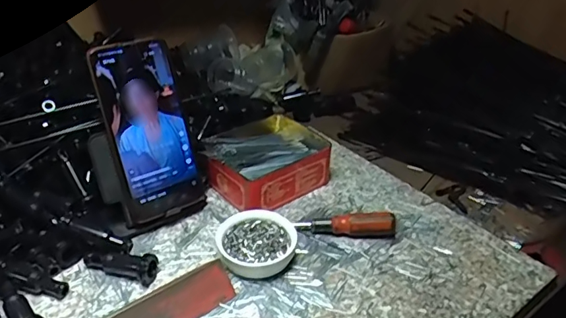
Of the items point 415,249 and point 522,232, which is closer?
point 415,249

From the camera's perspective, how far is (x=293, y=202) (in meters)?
0.56

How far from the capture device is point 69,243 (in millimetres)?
458

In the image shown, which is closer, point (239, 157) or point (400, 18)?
point (239, 157)

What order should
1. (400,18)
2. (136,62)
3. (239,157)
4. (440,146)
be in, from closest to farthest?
(136,62)
(239,157)
(440,146)
(400,18)

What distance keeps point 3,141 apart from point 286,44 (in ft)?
1.46

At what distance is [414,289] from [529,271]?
0.12 metres

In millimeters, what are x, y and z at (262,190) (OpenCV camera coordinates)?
(-21, 33, 519)

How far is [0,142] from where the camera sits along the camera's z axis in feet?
1.64

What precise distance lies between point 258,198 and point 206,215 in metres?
0.06

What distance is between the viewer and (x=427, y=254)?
0.49 metres

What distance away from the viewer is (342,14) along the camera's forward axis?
2.535ft

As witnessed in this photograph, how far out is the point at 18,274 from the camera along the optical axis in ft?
1.42

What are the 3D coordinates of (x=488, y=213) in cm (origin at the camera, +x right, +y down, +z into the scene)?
(24.0, 6.3, 58.9)

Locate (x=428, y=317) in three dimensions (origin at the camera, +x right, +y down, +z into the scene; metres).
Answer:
(0.122, 0.133, 0.425)

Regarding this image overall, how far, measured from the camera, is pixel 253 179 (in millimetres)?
512

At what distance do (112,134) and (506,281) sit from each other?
0.39m

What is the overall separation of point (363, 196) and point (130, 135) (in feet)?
0.86

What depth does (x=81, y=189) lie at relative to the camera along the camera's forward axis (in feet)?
1.66

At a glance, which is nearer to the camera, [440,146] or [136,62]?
[136,62]

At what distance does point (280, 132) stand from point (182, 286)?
272 mm

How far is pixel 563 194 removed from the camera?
553 millimetres

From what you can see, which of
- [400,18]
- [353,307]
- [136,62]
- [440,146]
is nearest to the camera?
[353,307]
